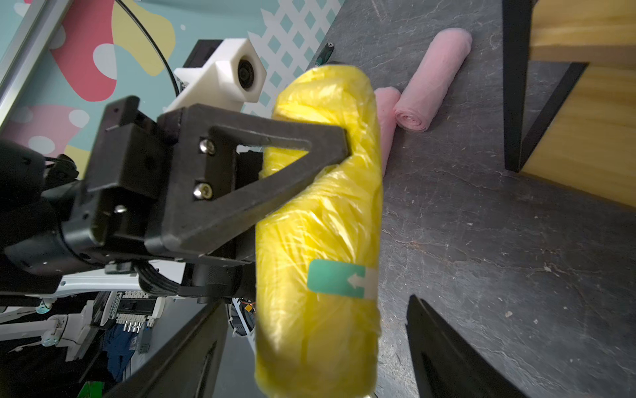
(1) Determine the axial distance between the fingertips and the pink roll @ (x=416, y=108).
Options: 15.3 inches | 22.4 inches | 10.5 inches
Solution: 10.5 inches
(2) How distant is the yellow roll @ (x=316, y=330) from the gripper fingertips?
Options: 2.4 inches | 0.9 inches | 1.5 inches | 4.0 inches
Solution: 0.9 inches
(3) How far does the pink roll @ (x=416, y=108) sit to either side of the jaws?
Options: 5.6 inches left | 5.6 inches right
Solution: 5.6 inches right
(4) Operator here: in the gripper camera, should I jog up or down to aim at the pink roll @ (x=416, y=108)?
Options: up | down
Solution: up
